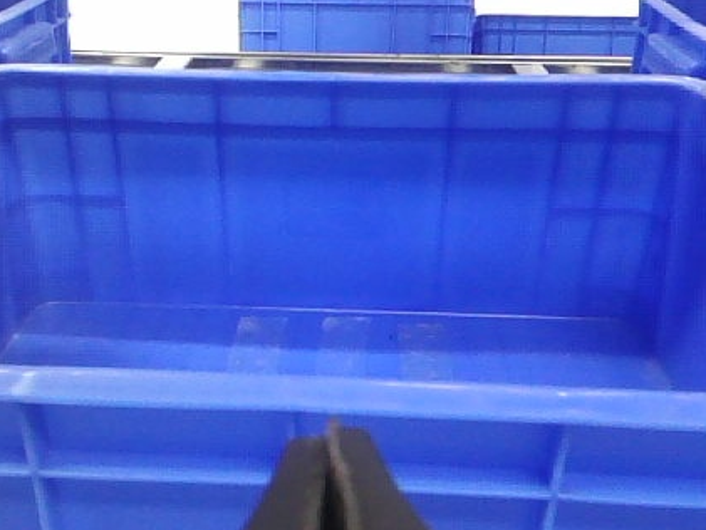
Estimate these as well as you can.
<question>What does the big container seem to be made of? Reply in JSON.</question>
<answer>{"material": "plastic"}</answer>
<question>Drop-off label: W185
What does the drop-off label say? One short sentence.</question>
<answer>The drop-off label says W185.</answer>
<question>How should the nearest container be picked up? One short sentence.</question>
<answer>Grip it firmly by its rim and keep it level as you lift.</answer>
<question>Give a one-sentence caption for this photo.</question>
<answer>A gripper points towards an open, empty blue bin, with more blue containers behind it.</answer>
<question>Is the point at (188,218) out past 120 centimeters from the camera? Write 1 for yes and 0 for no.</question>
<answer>0</answer>
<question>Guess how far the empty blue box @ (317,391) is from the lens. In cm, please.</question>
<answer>21.4 centimeters</answer>
